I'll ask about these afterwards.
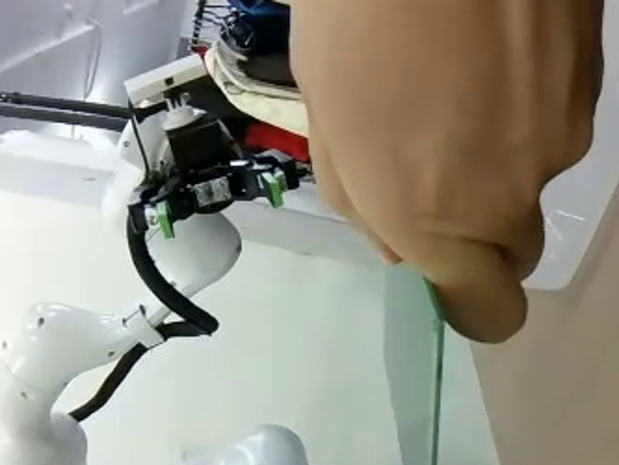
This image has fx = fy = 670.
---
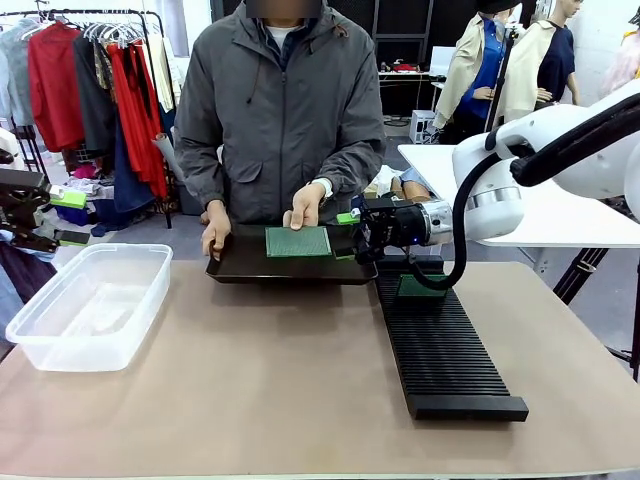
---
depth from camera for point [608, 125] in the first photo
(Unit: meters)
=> 0.49 metres.
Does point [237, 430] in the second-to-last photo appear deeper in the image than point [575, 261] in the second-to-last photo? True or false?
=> True.
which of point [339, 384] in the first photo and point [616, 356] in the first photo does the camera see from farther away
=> Point [339, 384] in the first photo.
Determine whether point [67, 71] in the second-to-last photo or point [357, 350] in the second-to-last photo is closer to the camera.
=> Point [357, 350] in the second-to-last photo.
